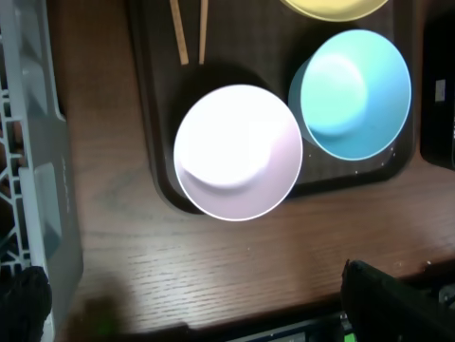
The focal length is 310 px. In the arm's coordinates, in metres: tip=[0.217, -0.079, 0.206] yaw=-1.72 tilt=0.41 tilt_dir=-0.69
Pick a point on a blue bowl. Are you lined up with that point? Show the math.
Blue bowl: at (354, 90)
Going straight down, the gripper lands at: (141, 181)
Error right in the image ≈ 0.230 m
Error up in the image ≈ 0.097 m
Image right, in the arm's axes = (cos(yaw), sin(yaw)) = (cos(-1.72), sin(-1.72)) = (-0.149, -0.989)
Image up, in the arm's axes = (-sin(yaw), cos(yaw)) = (0.989, -0.149)
Move = error right × image right + error up × image up = 0.230 × (-0.149, -0.989) + 0.097 × (0.989, -0.149) = (0.062, -0.242) m
Goal = tip + move = (0.217, -0.079) + (0.062, -0.242) = (0.279, -0.321) m
Distance to move = √(0.062² + (-0.242)²) = 0.250 m
Lined up (within 0.02 m)? 0.250 ≥ 0.02, so no
